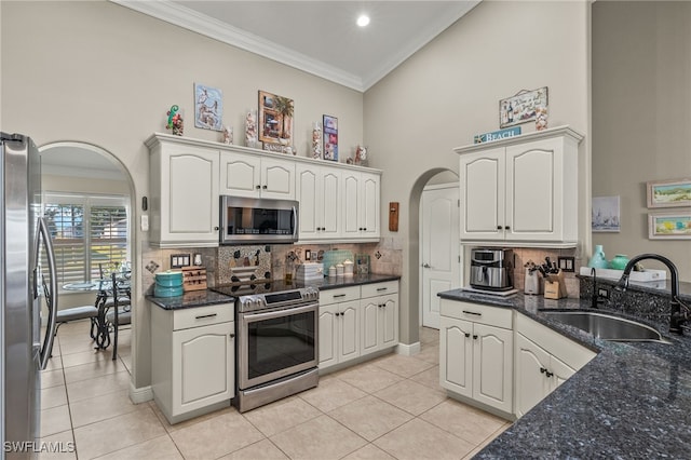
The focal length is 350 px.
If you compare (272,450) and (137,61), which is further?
(137,61)

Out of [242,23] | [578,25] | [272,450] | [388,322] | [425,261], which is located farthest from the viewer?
[425,261]

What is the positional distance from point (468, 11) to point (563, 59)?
1224mm

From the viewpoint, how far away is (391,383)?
3.43 metres

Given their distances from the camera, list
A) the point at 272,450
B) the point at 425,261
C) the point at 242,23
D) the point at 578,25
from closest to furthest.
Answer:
the point at 272,450 → the point at 578,25 → the point at 242,23 → the point at 425,261

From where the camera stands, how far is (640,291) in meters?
2.20

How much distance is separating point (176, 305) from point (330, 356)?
1.66 metres

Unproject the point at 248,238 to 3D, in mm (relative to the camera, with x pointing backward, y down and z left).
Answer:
(-3354, 79, 938)

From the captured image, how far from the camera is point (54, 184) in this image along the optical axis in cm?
591

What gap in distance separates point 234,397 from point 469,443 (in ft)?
6.18

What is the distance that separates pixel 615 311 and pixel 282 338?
2.57 meters

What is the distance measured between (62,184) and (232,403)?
546 centimetres

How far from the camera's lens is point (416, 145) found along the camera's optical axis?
4.11m

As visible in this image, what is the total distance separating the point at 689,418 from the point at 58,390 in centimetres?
451

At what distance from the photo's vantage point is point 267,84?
3.88 metres

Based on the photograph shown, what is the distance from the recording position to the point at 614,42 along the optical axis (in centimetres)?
347

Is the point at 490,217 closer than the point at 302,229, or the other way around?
the point at 490,217

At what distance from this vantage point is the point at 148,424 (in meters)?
2.69

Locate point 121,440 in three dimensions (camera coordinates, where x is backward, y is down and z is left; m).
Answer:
(-2.49, 1.52, 1.62)

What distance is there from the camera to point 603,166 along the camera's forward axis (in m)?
3.54

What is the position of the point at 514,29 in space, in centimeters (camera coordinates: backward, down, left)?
(-325, -188, -159)

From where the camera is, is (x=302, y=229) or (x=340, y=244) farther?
(x=340, y=244)

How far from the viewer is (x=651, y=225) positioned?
10.8 feet
